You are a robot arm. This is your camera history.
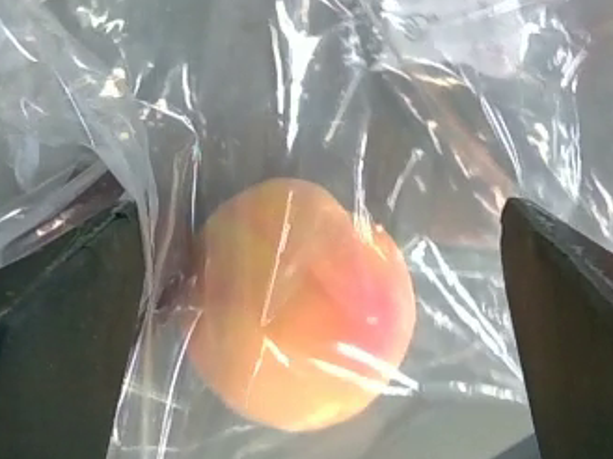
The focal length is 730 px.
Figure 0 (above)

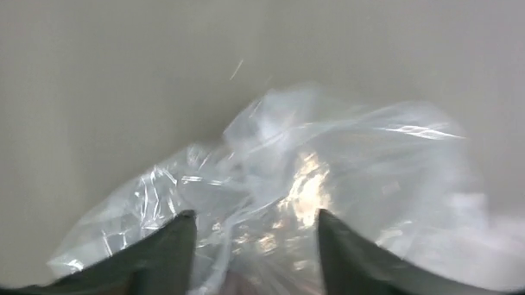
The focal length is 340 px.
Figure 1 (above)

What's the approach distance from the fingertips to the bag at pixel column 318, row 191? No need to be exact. 7 centimetres.
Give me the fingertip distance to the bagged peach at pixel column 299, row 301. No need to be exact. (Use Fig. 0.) 7 centimetres.
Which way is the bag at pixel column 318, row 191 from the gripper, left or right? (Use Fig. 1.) Right.
